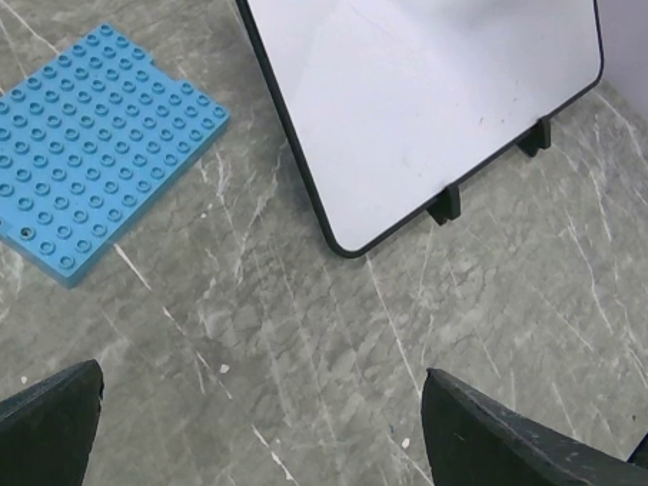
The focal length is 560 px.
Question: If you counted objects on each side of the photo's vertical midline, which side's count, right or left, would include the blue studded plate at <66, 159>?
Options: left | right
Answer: left

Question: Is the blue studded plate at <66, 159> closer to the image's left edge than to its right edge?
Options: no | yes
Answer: yes

